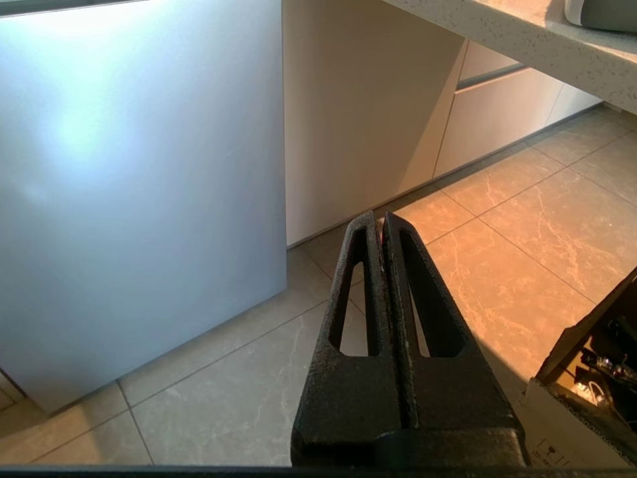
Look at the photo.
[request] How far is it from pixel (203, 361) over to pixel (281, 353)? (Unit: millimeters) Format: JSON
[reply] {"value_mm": 189}
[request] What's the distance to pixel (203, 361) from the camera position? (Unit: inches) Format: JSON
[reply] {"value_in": 41.9}
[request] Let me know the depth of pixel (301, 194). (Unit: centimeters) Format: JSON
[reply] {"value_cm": 110.3}
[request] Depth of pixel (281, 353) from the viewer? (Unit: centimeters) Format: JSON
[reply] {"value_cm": 108.1}
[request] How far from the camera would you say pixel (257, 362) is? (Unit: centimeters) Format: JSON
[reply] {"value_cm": 106.3}
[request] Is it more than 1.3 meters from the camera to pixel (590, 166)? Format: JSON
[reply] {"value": true}
